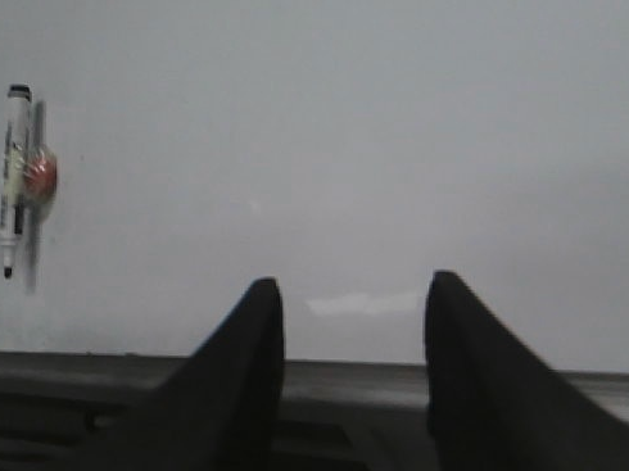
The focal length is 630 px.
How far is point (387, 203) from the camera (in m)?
0.30
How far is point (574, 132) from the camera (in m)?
0.26
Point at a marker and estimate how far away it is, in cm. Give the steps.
Pixel: (14, 177)
Opposite edges: (8, 278), (19, 85)
Span in pixels = √((19 − 8)² + (278 − 85)²) = 193 px
Actual span ≈ 13.9 cm
Depth = focal length × actual span / span in pixels = 630 × 13.9 / 193 = 45.4 cm
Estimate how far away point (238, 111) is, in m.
0.36
